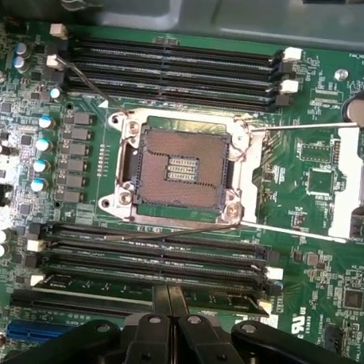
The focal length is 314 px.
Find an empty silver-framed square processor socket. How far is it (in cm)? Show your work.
Location: (179, 166)
Edges: (117, 162), (252, 176)
Span in the image = sqrt((252 - 117)**2 + (176 - 162)**2) = 136 px
Physical span ~ 8.7 cm
Depth = focal length * physical span / span in the image = 314 * 8.7 / 136 = 20.1 cm
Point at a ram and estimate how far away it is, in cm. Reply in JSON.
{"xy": [128, 284], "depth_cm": 20.2}
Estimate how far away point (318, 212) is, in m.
0.20
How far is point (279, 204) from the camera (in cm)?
20.7
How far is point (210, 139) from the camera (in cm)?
20.7
